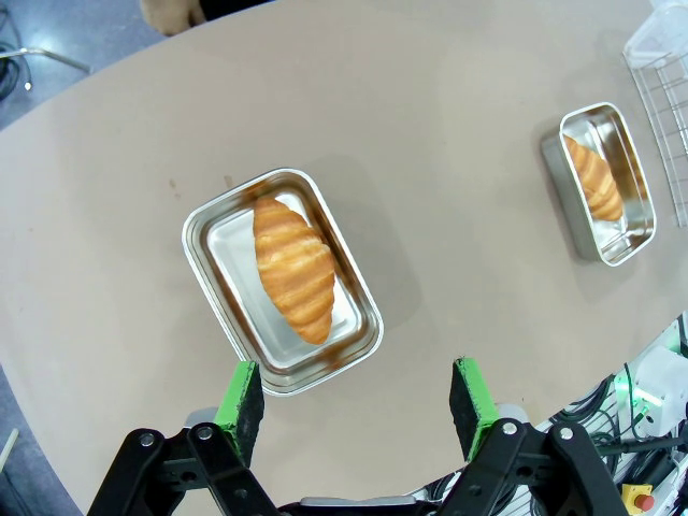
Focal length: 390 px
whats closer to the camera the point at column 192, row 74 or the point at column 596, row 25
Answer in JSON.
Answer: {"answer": "point at column 192, row 74"}
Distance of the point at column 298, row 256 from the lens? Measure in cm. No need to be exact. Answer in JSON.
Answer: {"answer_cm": 34}
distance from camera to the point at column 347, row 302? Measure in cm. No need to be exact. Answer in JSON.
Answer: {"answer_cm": 39}
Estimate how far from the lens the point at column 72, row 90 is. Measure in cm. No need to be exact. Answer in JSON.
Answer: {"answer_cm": 34}
